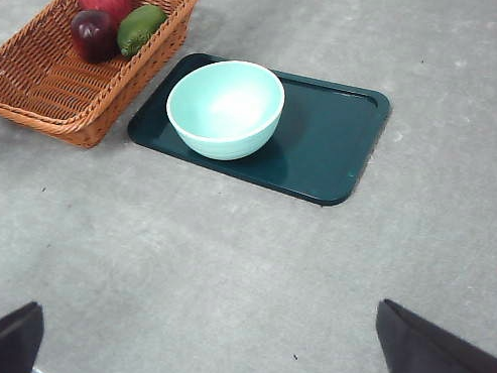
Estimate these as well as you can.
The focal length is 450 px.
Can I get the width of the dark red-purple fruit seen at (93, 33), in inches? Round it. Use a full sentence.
The span of the dark red-purple fruit seen at (93, 33) from edge to edge is 2 in.
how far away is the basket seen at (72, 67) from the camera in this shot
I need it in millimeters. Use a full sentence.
In camera coordinates, the basket seen at (72, 67) has a depth of 611 mm.
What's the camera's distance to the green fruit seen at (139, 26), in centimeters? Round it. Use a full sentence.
The depth of the green fruit seen at (139, 26) is 56 cm.
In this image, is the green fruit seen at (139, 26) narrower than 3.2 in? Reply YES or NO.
YES
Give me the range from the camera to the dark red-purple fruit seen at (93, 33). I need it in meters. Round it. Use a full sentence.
The camera sees the dark red-purple fruit seen at (93, 33) at a depth of 0.56 m.
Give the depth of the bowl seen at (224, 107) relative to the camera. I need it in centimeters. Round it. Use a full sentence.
The bowl seen at (224, 107) is at a depth of 51 cm.
